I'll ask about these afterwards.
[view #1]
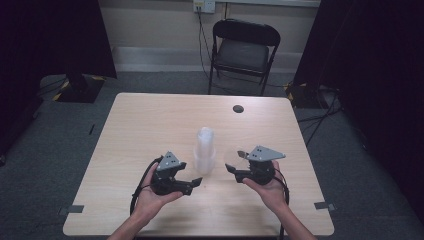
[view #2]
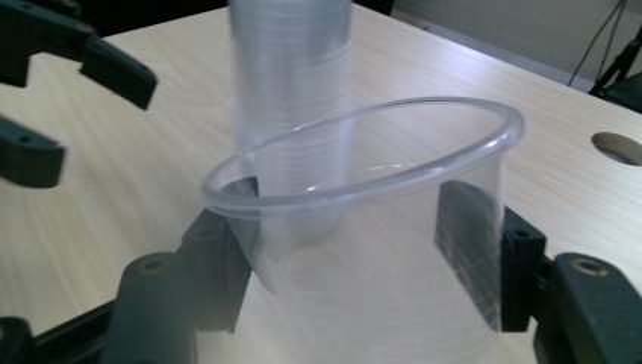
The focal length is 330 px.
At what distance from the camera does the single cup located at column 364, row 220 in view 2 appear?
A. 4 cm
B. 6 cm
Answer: B. 6 cm
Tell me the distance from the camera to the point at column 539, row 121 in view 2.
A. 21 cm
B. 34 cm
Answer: B. 34 cm
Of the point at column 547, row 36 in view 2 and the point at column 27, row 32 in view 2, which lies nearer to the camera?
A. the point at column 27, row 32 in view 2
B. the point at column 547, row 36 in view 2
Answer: A. the point at column 27, row 32 in view 2
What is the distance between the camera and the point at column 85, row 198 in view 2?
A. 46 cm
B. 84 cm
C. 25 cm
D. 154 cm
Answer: C. 25 cm
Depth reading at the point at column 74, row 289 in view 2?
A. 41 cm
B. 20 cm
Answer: B. 20 cm
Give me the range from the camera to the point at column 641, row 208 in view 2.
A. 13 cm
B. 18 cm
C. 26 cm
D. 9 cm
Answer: C. 26 cm
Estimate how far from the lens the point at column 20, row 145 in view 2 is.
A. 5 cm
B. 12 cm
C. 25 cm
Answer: B. 12 cm
